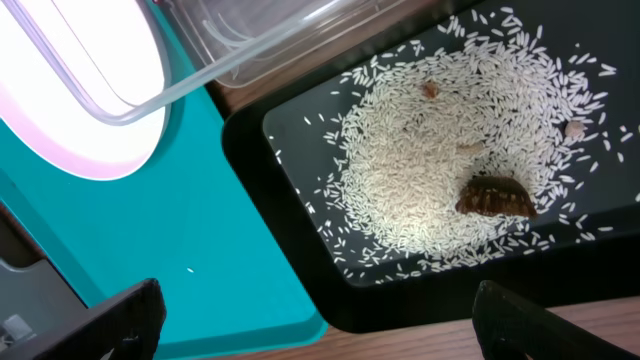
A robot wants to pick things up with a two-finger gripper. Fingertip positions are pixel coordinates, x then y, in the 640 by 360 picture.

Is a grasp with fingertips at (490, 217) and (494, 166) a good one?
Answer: Yes

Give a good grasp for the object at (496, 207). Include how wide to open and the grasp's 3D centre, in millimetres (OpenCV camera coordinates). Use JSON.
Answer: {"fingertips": [[491, 153], [492, 228]], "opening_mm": 54, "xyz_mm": [112, 9, 207]}

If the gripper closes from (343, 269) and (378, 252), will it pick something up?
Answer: No

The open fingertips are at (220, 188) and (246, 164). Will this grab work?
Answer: No

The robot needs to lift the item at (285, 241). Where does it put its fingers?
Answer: [[280, 255], [332, 230]]

